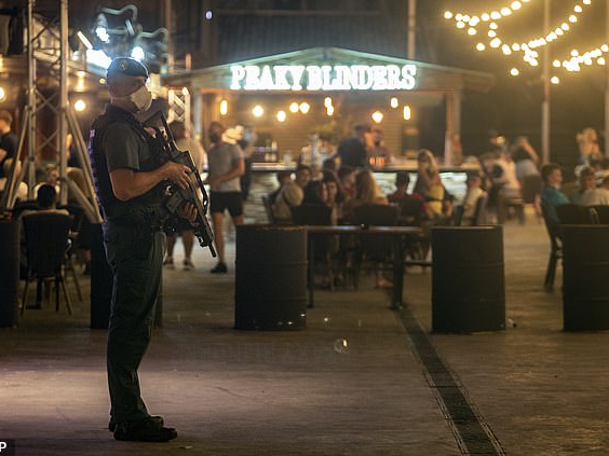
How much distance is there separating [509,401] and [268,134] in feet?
91.3

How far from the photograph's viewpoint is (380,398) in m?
9.33

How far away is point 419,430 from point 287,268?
4.83m

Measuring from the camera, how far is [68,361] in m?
10.9

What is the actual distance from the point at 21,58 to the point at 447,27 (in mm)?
26993

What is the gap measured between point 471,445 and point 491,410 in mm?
1141

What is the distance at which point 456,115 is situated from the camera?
32796 millimetres

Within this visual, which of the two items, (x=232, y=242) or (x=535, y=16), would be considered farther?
(x=535, y=16)

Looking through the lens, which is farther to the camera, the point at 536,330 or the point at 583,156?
the point at 583,156

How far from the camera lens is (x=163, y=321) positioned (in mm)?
13694

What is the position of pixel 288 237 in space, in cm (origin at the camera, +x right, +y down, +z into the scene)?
(-14, 8, 1288)

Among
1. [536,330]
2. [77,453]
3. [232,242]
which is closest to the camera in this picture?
[77,453]

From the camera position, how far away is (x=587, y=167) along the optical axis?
1801 cm

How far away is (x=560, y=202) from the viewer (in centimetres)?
1755

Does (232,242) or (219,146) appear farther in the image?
(232,242)

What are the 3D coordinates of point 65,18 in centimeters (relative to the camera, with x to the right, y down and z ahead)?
(-282, -247, 1750)

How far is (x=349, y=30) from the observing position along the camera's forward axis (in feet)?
146

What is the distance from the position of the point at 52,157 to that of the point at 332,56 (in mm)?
5830

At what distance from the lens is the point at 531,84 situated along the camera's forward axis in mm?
39282

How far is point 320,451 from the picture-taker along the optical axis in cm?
762

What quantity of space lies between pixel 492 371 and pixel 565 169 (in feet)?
116

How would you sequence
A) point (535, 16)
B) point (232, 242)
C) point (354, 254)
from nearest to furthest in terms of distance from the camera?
point (354, 254)
point (232, 242)
point (535, 16)

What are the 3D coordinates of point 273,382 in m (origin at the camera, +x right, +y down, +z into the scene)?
(-0.21, 1.04, 9.96)
